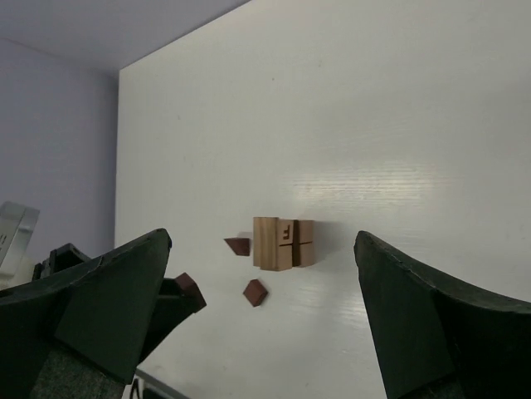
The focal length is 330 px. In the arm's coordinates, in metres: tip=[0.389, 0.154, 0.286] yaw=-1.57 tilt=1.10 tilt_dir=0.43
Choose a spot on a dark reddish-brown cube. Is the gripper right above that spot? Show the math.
Dark reddish-brown cube: at (255, 293)
Going straight down, the gripper lands at: (424, 228)
Error right in the picture ~ -0.238 m
Error up in the picture ~ -0.100 m
Picture right, in the arm's axes = (cos(yaw), sin(yaw)) = (cos(-1.57), sin(-1.57)) = (0.001, -1.000)
Picture up, in the arm's axes = (-sin(yaw), cos(yaw)) = (1.000, 0.001)
Move = error right * picture right + error up * picture up = -0.238 * (0.001, -1.000) + (-0.100) * (1.000, 0.001) = (-0.100, 0.238) m
Target = tip + move = (0.389, 0.154) + (-0.100, 0.238) = (0.289, 0.392) m
Length of the move = sqrt((-0.100)**2 + 0.238**2) = 0.258 m
Lined up (within 0.02 m)? 0.258 >= 0.02, so no
